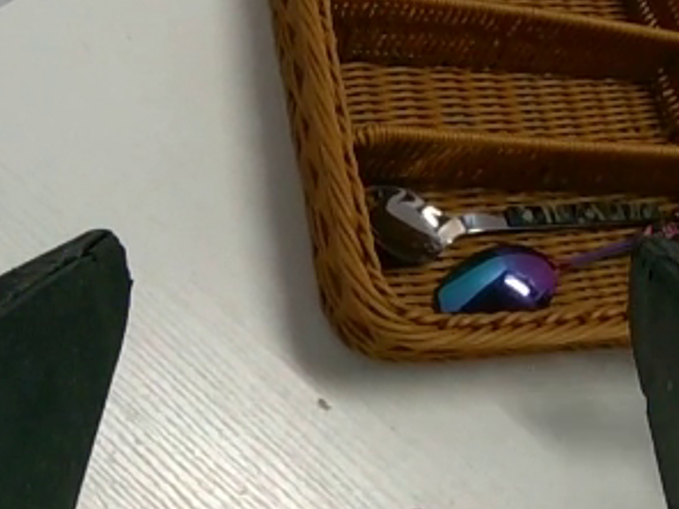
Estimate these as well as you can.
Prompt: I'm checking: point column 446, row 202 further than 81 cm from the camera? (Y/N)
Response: N

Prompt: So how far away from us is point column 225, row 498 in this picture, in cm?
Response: 40.4 cm

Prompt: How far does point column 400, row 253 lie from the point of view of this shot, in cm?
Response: 45.5 cm

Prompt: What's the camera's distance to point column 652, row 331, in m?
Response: 0.132 m

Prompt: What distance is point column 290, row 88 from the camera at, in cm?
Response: 48.1 cm

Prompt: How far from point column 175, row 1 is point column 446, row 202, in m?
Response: 0.186 m

